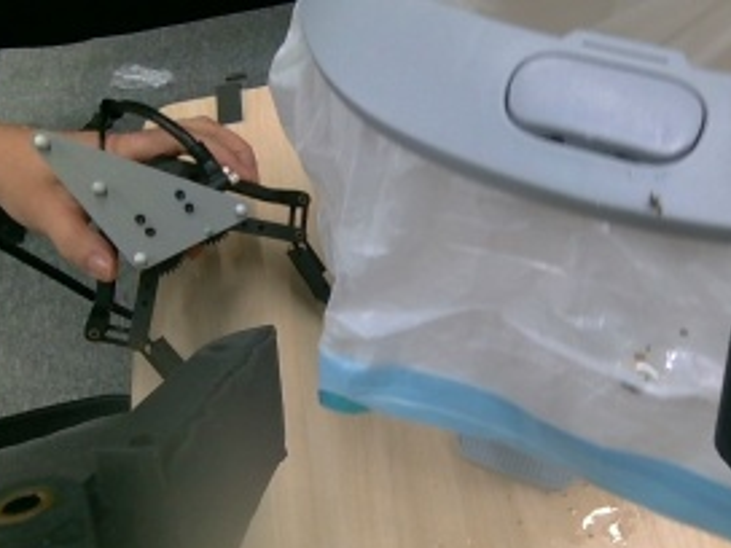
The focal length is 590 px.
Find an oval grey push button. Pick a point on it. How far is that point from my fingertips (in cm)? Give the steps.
Where the fingertips would meet: at (494, 355), depth ≈ 11.2 cm
Oval grey push button: at (616, 111), depth ≈ 12.1 cm
Forward = object depth − fingertip depth = 12.1 − 11.2 = 0.9 cm
Right of the fingertips ≈ 2.6 cm
Down from the fingertips ≈ -5.0 cm
Distance = √(forward² + right² + down²) = √(0.9² + 2.6² + (-5.0)²) = 5.7 cm
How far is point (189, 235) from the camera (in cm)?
28.9
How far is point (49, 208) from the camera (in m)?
0.31
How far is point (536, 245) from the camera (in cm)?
14.0
